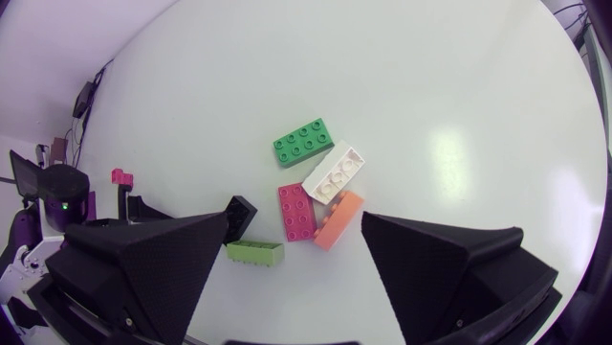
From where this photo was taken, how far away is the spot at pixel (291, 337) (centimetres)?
22.5 cm
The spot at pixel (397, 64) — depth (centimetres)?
23.4 cm
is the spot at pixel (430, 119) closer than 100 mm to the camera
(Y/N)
N
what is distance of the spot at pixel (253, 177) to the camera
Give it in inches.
10.9 in
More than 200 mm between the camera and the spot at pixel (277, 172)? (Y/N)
Y
